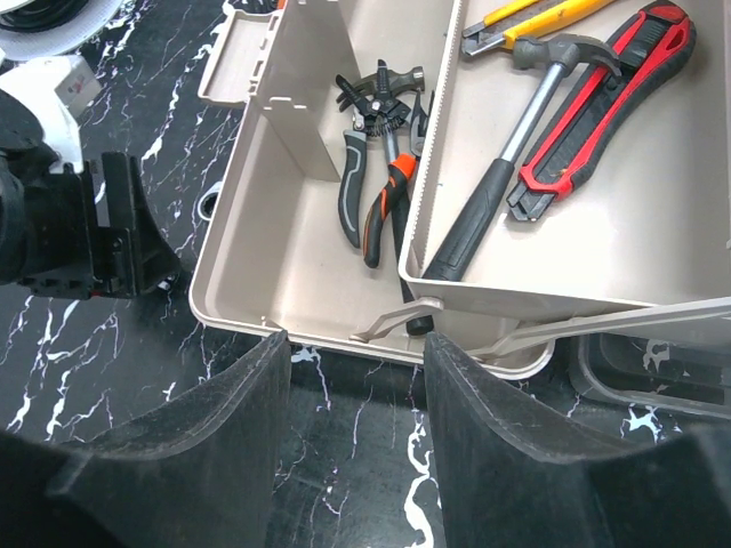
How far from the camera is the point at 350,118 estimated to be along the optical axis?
461 mm

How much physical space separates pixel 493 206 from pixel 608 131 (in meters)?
0.070

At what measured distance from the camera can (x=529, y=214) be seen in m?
0.251

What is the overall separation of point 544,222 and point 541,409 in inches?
7.38

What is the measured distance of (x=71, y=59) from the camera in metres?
0.306

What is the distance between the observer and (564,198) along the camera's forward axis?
0.257 metres

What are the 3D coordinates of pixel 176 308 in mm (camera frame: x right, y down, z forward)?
(-163, 30, 425)

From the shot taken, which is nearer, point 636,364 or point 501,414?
point 501,414

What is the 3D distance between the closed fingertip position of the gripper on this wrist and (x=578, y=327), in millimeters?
121

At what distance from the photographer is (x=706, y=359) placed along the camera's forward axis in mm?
341

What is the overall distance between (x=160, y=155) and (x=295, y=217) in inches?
6.79

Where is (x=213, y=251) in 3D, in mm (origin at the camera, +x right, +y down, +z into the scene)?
(-98, -14, 318)

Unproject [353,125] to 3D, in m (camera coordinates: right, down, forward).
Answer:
(-0.011, -0.127, 0.425)

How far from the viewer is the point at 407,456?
13.87 inches

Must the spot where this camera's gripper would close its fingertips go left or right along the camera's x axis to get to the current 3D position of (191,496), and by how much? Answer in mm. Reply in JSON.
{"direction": "left", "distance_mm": 20}

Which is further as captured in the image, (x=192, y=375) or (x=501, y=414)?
(x=192, y=375)

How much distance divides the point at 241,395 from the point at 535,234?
0.202 m

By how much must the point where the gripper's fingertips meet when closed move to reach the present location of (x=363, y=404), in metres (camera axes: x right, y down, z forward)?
(0.002, 0.077, 0.221)

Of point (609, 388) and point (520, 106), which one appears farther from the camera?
point (609, 388)

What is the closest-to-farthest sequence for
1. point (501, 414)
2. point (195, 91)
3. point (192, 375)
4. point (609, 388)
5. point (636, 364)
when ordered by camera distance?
point (501, 414), point (609, 388), point (636, 364), point (192, 375), point (195, 91)

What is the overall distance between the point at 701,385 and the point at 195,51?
553 mm

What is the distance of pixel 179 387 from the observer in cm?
39.9

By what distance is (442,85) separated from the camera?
25.5 cm

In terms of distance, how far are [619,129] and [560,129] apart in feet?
0.121

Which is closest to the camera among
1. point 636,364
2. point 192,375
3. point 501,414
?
point 501,414

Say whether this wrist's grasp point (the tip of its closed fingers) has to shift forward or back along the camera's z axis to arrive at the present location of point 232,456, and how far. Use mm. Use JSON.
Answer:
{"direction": "back", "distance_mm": 65}

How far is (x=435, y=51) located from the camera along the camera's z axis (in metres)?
0.460
